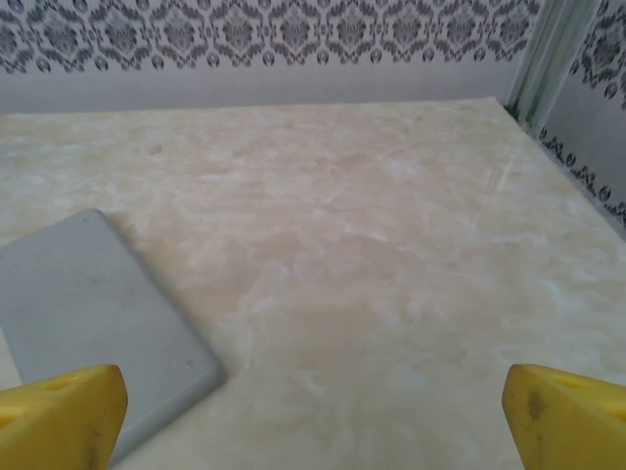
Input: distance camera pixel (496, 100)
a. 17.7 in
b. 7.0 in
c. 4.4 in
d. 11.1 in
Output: a.
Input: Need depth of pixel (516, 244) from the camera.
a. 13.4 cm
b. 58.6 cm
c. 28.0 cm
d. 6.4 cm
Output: c.
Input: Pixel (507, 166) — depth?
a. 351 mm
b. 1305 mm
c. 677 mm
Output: a.
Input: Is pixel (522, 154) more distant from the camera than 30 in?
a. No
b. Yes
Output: a.
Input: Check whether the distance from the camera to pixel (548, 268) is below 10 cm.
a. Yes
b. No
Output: b.
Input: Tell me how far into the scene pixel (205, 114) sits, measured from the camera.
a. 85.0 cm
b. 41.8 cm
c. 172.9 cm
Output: b.
